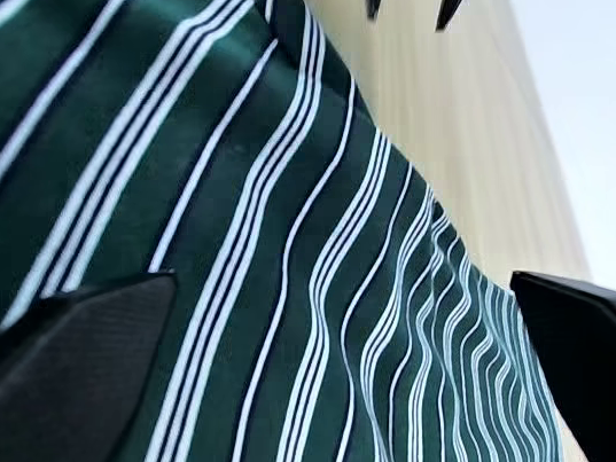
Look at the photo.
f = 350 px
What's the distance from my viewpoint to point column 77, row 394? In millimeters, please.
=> 60 millimeters
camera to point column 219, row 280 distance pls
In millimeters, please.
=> 115 millimeters
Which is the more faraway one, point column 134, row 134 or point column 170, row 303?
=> Point column 134, row 134
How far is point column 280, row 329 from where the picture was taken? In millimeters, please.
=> 127 millimeters
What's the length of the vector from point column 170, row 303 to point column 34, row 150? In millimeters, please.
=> 50 millimeters
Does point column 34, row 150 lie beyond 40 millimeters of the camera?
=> Yes
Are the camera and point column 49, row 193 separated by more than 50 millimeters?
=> Yes
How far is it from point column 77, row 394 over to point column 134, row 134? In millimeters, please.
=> 75 millimeters
